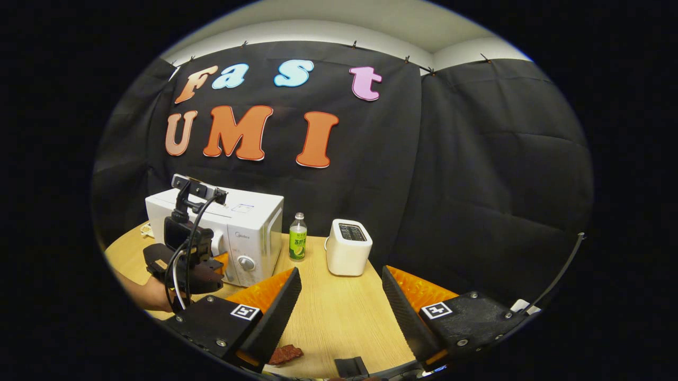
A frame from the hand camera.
Q: Give a pixel on the small green-labelled bottle, and its distance along the optical axis in cm.
A: <299, 243>, 57.4 centimetres
